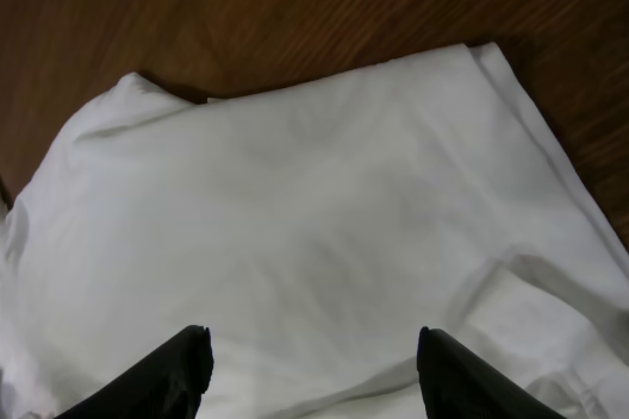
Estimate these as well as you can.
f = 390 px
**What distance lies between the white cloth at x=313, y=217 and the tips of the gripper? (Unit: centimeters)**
9.7 centimeters

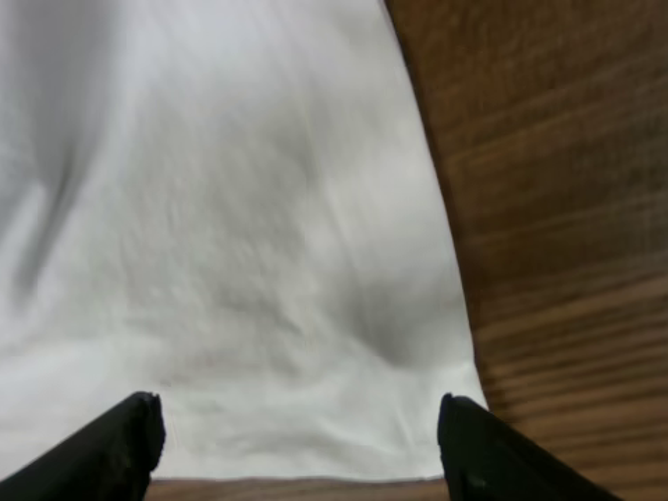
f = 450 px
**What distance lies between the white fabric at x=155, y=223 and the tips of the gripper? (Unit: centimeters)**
7.2 centimeters

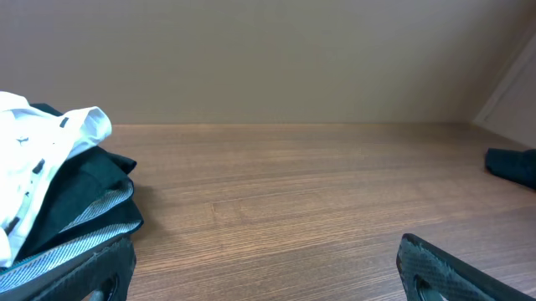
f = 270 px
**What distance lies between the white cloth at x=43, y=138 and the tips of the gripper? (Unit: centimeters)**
26.0 centimeters

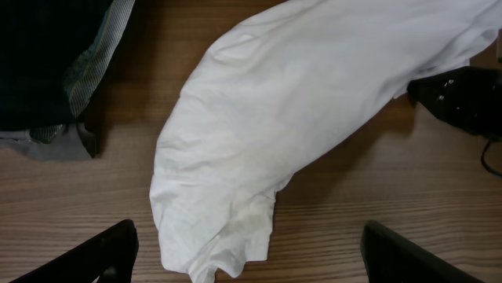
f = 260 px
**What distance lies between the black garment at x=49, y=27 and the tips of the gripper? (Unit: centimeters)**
26.3 centimeters

